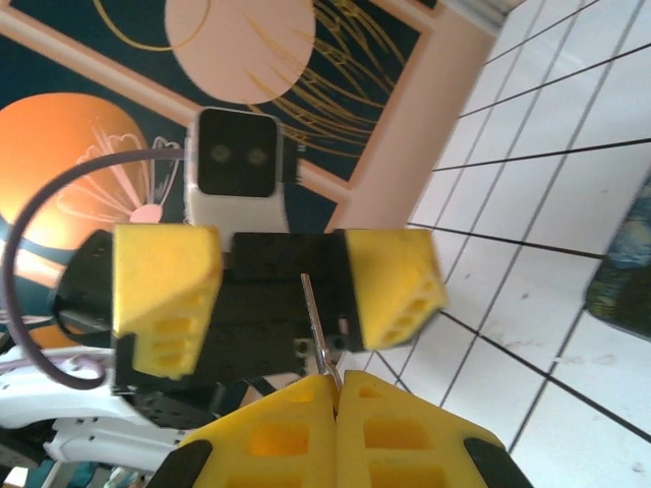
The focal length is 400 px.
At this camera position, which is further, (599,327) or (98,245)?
(599,327)

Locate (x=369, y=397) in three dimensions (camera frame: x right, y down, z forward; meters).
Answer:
(0.009, 0.029, 0.079)

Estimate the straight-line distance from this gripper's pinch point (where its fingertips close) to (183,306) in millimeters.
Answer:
48

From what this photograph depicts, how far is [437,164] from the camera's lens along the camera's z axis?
682 millimetres

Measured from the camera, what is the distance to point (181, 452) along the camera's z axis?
61mm

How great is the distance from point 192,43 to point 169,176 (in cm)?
22.6

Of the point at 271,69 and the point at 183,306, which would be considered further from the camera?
the point at 271,69

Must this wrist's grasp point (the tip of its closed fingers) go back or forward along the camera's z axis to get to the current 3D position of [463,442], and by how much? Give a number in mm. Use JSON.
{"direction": "back", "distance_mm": 32}

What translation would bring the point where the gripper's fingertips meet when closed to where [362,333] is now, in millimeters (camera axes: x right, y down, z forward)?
(15, 4, 86)

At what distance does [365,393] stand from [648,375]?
25.0cm

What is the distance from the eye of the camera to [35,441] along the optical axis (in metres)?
0.375

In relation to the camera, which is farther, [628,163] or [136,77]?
[136,77]

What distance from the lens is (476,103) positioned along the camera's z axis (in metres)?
0.646

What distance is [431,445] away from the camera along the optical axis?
6.2 centimetres

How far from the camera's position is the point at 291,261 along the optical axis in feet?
0.637

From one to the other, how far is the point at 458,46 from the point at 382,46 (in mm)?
143

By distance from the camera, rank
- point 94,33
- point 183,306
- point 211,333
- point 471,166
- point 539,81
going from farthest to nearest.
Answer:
point 94,33
point 471,166
point 539,81
point 211,333
point 183,306

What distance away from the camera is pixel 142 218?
686 mm

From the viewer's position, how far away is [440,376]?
42.5 centimetres

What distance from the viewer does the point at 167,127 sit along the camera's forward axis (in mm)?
677

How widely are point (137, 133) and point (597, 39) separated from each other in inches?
25.73

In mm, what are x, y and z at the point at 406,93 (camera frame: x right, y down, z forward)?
(149, -286, 737)

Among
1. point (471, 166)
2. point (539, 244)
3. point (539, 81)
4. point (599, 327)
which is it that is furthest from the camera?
point (471, 166)

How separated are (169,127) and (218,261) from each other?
65.3 cm

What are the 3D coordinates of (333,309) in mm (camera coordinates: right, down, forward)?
(4, 30, 197)

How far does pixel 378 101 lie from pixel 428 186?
0.191 m

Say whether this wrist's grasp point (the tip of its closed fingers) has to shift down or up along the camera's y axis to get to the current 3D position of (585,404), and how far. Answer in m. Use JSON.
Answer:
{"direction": "down", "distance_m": 0.070}
